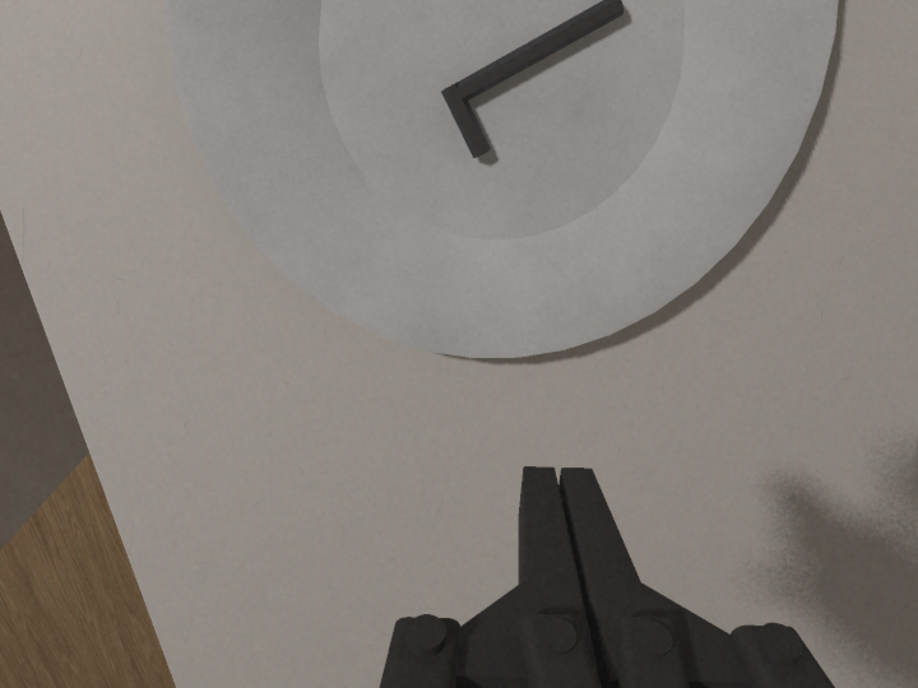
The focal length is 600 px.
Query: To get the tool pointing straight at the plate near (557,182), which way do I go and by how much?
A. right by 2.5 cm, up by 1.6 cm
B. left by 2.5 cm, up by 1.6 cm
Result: A
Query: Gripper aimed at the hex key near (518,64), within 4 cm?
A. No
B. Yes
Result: A
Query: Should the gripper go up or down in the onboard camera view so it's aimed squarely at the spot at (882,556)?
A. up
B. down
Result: B
